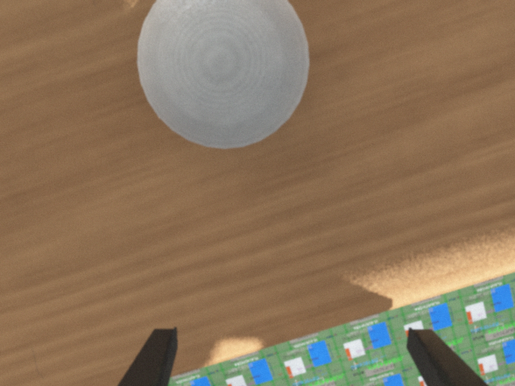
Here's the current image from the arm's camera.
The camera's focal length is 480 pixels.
<question>How deep is the point at (421, 91) relative to the fingertips, in the gripper's pointing direction? Roughly is fine.</question>
<answer>The point at (421, 91) is 2 cm ahead.</answer>
<question>How deep is the point at (17, 125) relative to the fingertips, in the gripper's pointing direction? Roughly is fine.</question>
<answer>The point at (17, 125) is 2 cm ahead.</answer>
<question>Relative to the gripper, is the ball at (223, 67) on the left?</question>
<answer>yes</answer>
<question>sideways and vertical correction to aim the gripper at the point at (421, 91)? Roughly is fine.</question>
<answer>I'd say 4 cm right and 7 cm up.</answer>
<question>left shift needed to align gripper with the point at (333, 259)?</question>
<answer>no</answer>
